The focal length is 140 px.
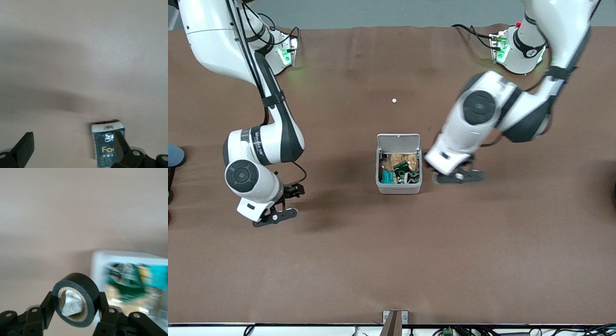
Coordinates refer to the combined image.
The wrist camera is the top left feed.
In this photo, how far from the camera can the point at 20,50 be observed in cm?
19.6

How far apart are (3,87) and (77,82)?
0.380ft

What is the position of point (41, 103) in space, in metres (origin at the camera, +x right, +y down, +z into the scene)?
(-0.069, 0.032, 0.219)

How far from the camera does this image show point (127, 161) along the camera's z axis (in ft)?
0.31

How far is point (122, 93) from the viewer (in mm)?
225

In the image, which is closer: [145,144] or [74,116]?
[74,116]

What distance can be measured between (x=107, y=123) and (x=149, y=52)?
13.5 centimetres

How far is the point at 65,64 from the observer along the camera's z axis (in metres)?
0.21

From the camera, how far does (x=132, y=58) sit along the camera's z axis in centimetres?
21.2

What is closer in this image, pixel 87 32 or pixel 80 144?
pixel 87 32

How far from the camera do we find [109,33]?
0.20 metres

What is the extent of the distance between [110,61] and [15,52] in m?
0.14

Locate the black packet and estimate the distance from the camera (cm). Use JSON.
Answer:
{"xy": [104, 147], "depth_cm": 21.3}

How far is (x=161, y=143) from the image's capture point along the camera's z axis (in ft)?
0.84

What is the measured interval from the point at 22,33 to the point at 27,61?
0.04m

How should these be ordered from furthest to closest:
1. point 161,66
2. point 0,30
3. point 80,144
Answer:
point 80,144 → point 161,66 → point 0,30

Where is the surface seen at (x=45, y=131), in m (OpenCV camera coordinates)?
(-0.066, 0.082, 0.232)

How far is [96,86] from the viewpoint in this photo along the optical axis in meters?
0.22
